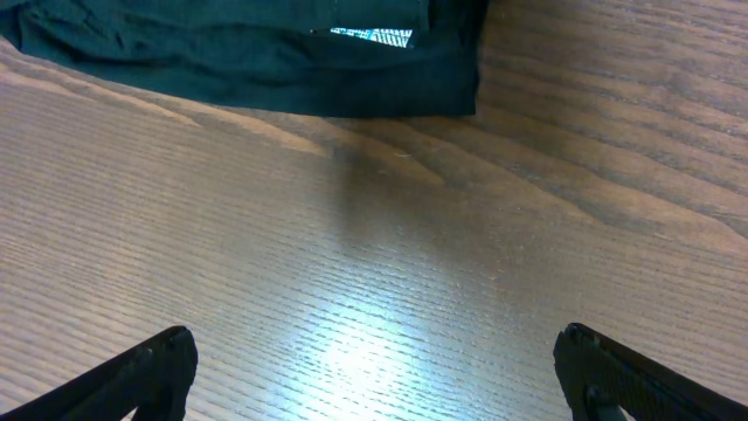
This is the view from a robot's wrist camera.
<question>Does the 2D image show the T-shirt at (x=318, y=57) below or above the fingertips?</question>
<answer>above</answer>
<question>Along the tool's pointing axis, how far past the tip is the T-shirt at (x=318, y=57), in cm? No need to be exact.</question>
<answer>13 cm</answer>
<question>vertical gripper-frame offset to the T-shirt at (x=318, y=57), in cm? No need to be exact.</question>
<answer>up: 6 cm</answer>
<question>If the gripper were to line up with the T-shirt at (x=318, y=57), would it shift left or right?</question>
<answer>left</answer>
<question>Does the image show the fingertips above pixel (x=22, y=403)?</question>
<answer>yes</answer>
